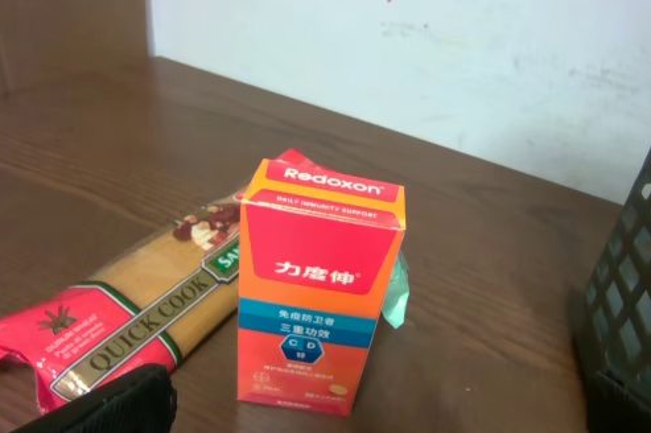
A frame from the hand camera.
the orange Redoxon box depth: 17.6cm
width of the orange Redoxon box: 6.7cm
